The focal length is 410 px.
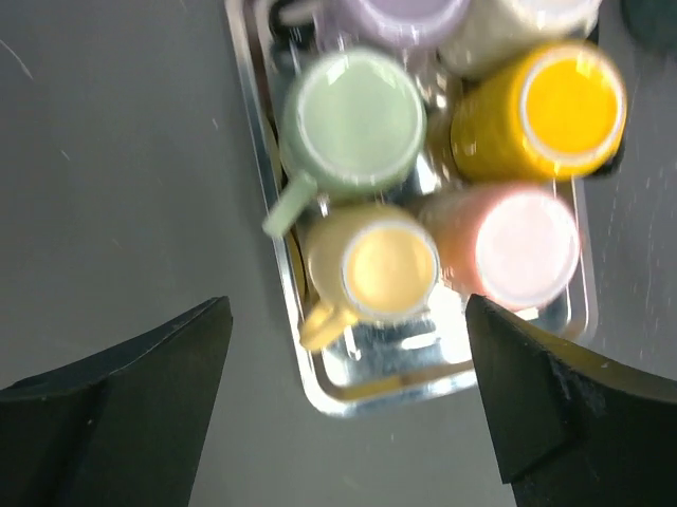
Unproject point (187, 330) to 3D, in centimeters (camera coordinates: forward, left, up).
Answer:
(11.0, 4.2, -2.0)

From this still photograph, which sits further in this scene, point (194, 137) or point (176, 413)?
point (194, 137)

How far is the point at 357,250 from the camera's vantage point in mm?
220

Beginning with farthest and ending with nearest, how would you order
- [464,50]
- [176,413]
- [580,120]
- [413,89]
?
[464,50], [580,120], [413,89], [176,413]

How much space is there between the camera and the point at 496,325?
4.46 inches

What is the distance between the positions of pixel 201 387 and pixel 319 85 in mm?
170

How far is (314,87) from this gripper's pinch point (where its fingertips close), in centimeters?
13.3

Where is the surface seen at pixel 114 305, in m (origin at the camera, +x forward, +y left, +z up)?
(0.301, 0.168, -0.038)

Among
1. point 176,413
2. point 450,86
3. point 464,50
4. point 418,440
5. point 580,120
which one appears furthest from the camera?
point 418,440

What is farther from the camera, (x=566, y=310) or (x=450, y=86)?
(x=566, y=310)

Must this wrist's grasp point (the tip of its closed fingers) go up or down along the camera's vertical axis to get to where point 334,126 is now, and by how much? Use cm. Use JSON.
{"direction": "up", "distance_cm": 8.9}

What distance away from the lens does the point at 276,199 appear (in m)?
0.307

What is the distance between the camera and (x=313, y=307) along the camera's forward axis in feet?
1.046

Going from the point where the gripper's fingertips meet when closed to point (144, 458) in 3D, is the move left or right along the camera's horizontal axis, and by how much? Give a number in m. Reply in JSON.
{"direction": "left", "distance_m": 0.042}

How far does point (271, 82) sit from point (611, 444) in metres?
0.302

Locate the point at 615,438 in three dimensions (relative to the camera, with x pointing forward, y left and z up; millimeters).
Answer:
(62, -41, -28)

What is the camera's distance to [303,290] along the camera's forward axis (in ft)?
1.044

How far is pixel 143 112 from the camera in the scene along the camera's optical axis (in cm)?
29.3

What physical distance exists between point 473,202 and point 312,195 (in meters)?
0.101

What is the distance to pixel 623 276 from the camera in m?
0.367

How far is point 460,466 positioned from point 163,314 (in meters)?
0.279

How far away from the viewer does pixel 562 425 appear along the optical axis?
0.254 ft

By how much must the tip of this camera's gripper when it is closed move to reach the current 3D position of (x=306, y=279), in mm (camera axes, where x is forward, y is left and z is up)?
(176, 30, -1)

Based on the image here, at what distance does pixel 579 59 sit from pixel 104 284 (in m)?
0.351

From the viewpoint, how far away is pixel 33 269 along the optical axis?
0.290 metres

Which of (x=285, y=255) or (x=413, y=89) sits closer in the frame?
(x=413, y=89)

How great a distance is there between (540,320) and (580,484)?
31.0cm
